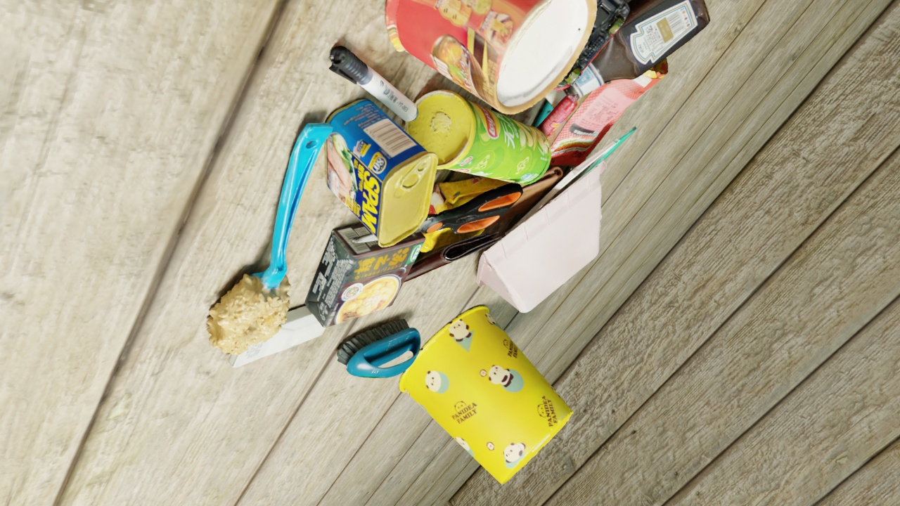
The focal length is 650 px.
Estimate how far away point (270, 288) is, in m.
0.547
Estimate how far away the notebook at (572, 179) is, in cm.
96.6
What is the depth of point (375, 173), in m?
0.524
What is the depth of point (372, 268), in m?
0.691
